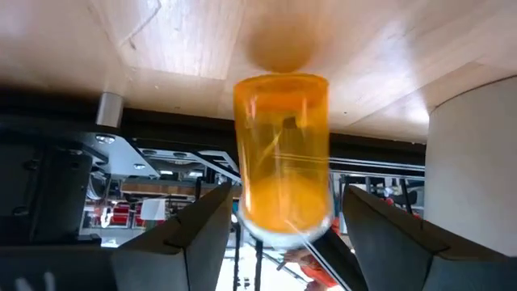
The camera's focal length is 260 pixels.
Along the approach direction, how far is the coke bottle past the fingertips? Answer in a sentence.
No coke bottle in view, so I can't say.
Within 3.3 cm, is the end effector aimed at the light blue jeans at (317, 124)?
I don't see the light blue jeans anywhere in the frame.
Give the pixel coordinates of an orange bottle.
(281, 153)
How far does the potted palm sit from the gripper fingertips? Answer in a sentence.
I'd need a view that shows the potted palm, and this one doesn't.
